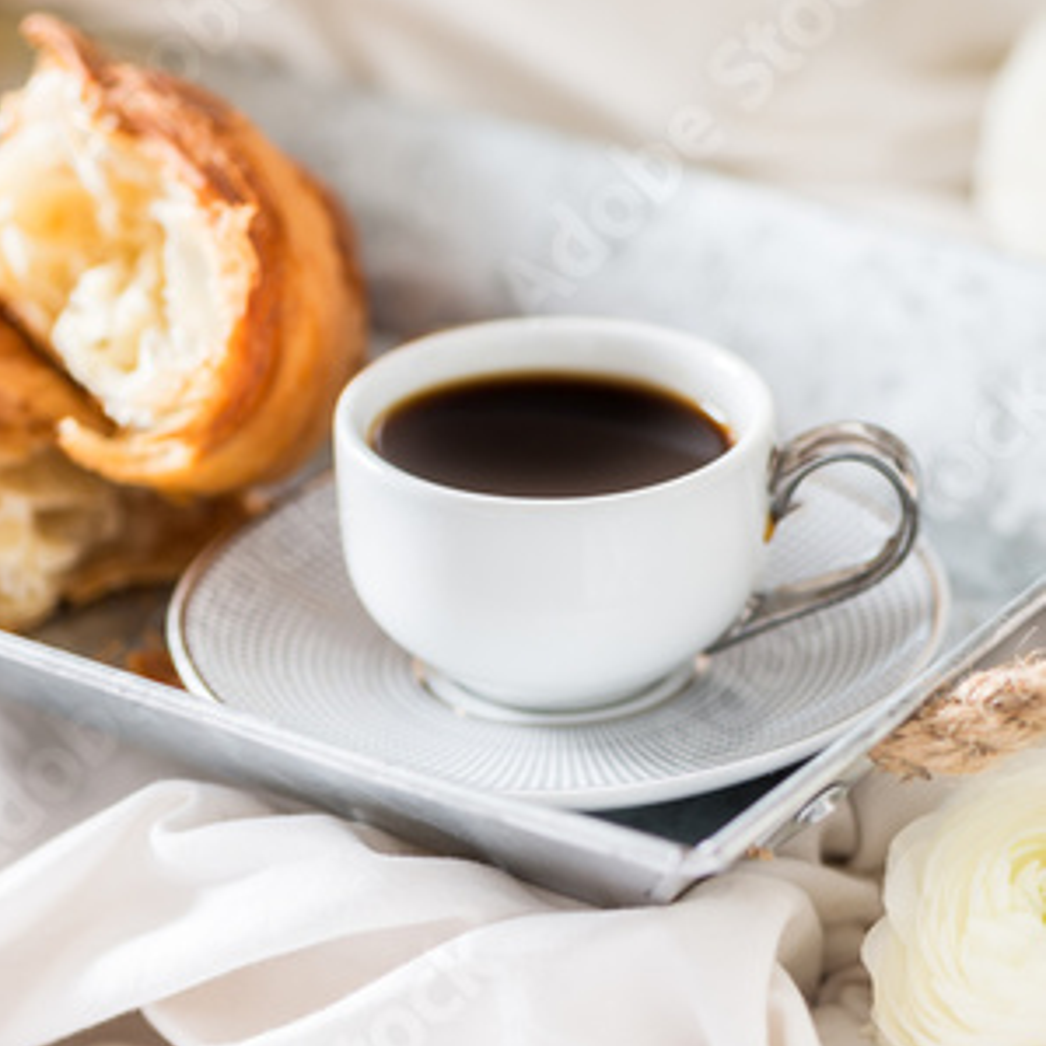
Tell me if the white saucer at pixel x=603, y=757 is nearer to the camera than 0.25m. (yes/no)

no

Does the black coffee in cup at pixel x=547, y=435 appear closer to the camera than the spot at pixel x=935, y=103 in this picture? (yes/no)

yes

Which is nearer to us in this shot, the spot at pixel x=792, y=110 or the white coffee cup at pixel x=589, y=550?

white coffee cup at pixel x=589, y=550

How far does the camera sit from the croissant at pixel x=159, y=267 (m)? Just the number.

0.571

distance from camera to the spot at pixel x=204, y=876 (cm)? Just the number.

50.7

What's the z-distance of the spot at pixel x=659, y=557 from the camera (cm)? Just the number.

51.1

